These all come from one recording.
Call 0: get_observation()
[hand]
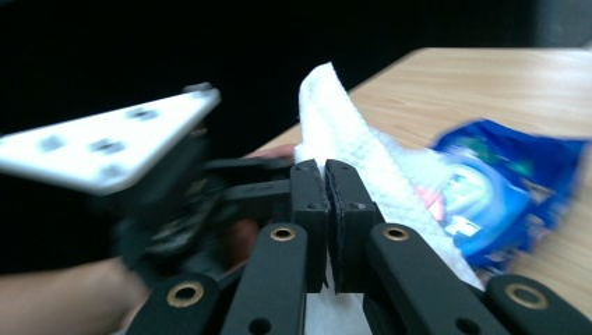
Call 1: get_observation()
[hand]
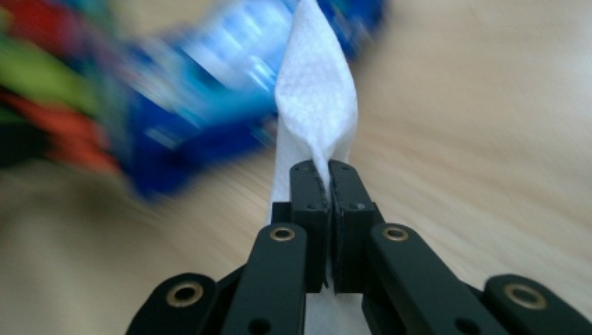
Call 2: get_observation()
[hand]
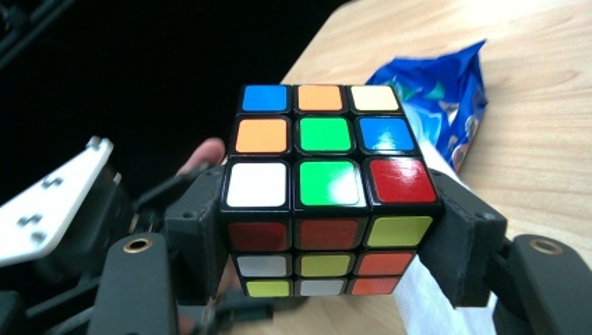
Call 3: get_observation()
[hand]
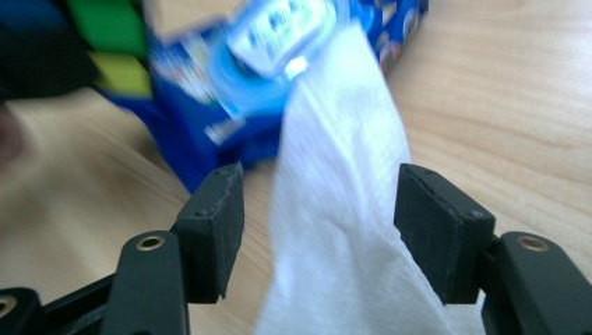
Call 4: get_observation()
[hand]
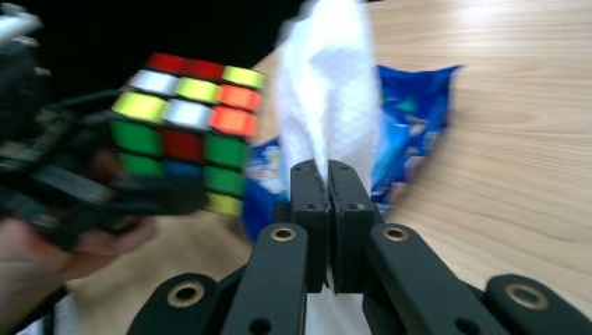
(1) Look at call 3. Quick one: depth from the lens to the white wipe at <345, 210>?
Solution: The z-distance from the camera to the white wipe at <345, 210> is 12.7 centimetres.
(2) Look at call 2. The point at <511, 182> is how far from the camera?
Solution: Along the camera's viewing axis, the point at <511, 182> is 19.4 centimetres out.
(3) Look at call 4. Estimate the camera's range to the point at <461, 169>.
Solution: The distance from the camera to the point at <461, 169> comes out to 21.8 centimetres.
